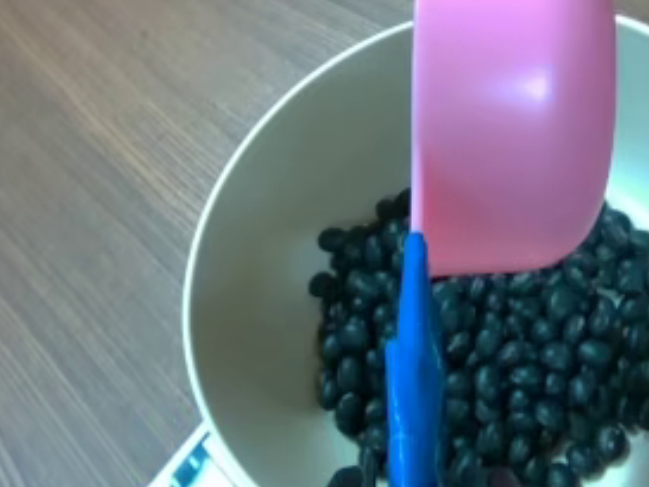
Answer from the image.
| the point at x=215, y=55 farther than the point at x=631, y=36 by (mm) | 217 |
| shallower of the point at x=469, y=100 and the point at x=55, y=324 | point at x=469, y=100 |
| nearer the camera, the point at x=236, y=3 or the point at x=602, y=231 | point at x=602, y=231 |
| the point at x=255, y=210 observed depth (mm) | 253 |
